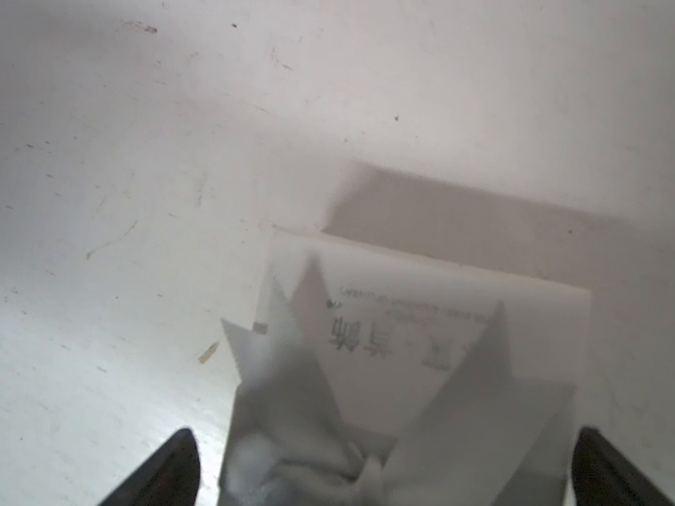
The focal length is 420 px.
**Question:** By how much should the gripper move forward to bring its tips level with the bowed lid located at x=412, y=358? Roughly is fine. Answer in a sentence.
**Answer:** The axial distance from the jaws to the bowed lid located at x=412, y=358 is 1 centimetre.

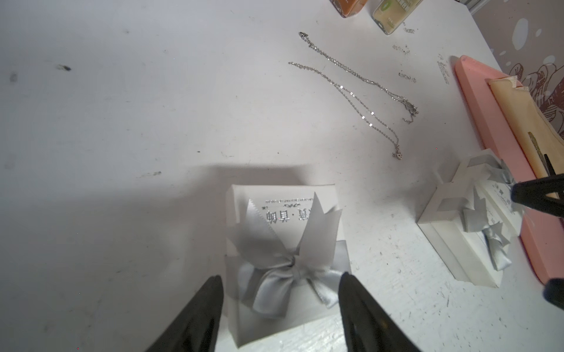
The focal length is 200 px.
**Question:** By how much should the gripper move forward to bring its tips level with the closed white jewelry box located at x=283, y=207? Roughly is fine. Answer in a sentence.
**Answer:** The axial distance from the jaws to the closed white jewelry box located at x=283, y=207 is 4 centimetres.

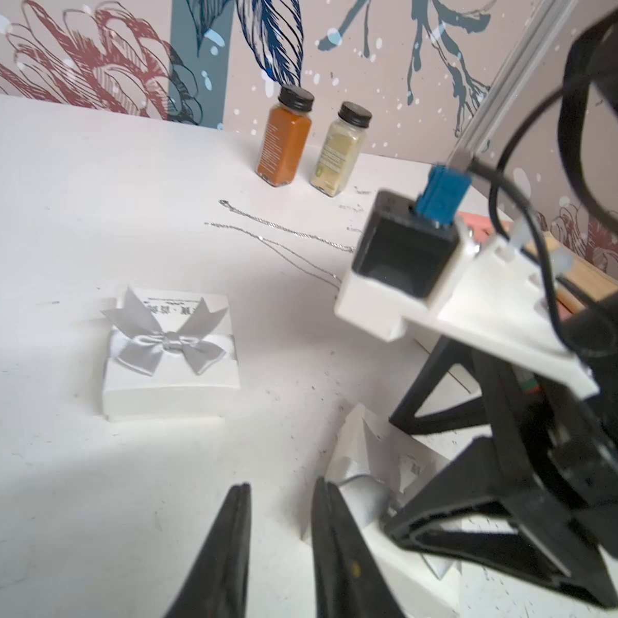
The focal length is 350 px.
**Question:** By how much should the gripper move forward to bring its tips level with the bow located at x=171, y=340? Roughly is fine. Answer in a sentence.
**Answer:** The axial distance from the jaws to the bow located at x=171, y=340 is 11 centimetres.

